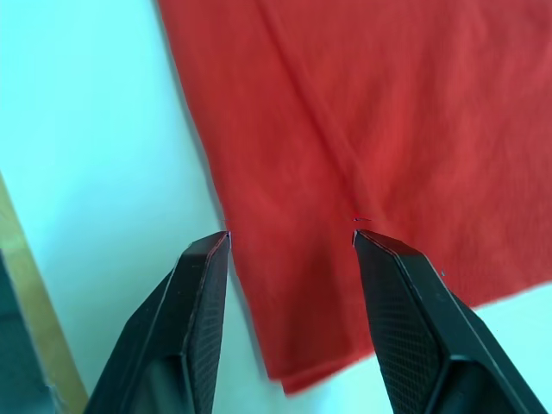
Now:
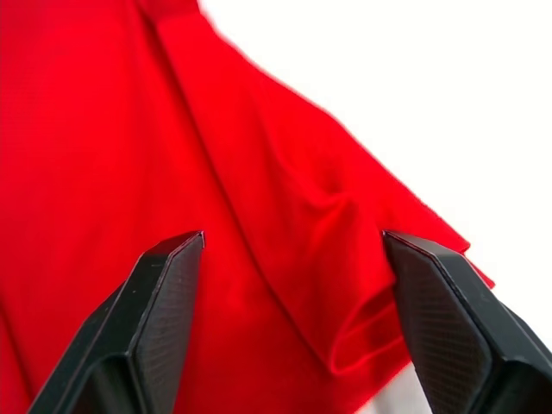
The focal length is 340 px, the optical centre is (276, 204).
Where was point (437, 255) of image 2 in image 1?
on the gripper
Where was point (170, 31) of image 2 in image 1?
out of view
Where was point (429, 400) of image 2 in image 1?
on the gripper
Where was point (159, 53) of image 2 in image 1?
out of view
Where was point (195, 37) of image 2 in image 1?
out of view
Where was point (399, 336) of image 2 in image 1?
on the gripper
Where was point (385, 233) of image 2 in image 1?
on the gripper
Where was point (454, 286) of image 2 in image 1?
on the gripper
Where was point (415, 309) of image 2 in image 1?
on the gripper
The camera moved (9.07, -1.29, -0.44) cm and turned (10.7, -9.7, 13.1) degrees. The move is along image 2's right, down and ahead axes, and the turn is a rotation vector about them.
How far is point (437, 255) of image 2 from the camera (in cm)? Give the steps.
In image 1: it moves with the camera, so can't triangulate
Depth ≈ 7.3 cm
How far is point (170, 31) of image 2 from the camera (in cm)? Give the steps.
In image 1: out of view, so can't triangulate
Depth ≈ 15.5 cm
